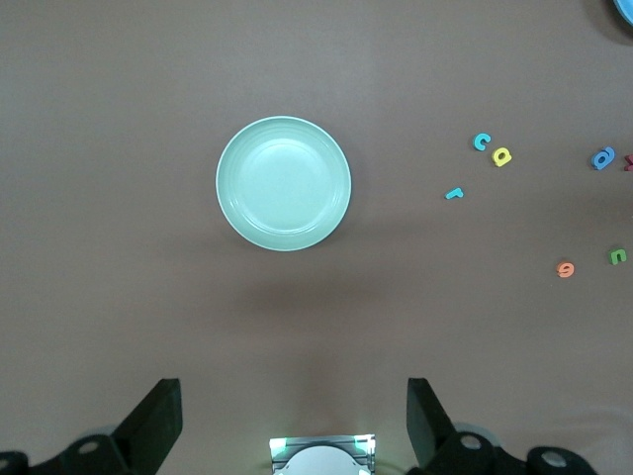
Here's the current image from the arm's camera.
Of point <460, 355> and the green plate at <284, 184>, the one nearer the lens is the green plate at <284, 184>.
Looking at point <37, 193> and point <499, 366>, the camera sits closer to point <37, 193>.
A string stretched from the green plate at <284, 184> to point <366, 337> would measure 0.295 m.
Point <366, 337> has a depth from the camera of 0.659 m.
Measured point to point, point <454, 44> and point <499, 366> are 0.540 m apart.
